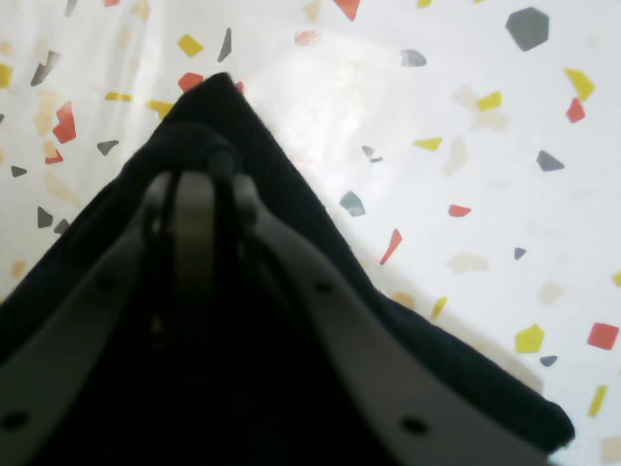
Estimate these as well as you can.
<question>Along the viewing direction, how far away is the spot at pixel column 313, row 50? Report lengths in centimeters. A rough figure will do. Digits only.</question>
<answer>18</answer>
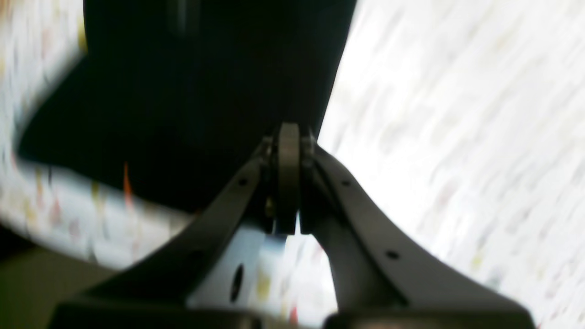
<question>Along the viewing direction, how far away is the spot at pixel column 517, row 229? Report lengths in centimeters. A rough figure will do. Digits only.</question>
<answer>21</answer>
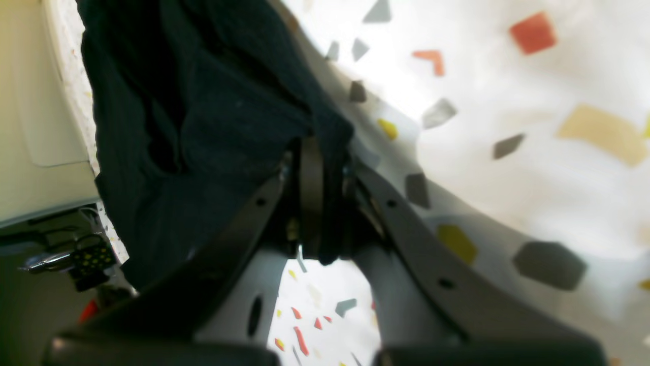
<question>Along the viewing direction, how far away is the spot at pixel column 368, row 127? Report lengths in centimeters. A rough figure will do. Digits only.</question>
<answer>10</answer>
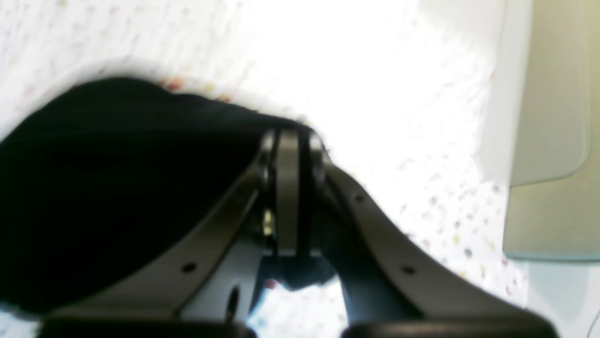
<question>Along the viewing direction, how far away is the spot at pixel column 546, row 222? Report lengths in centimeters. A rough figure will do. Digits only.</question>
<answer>36</answer>
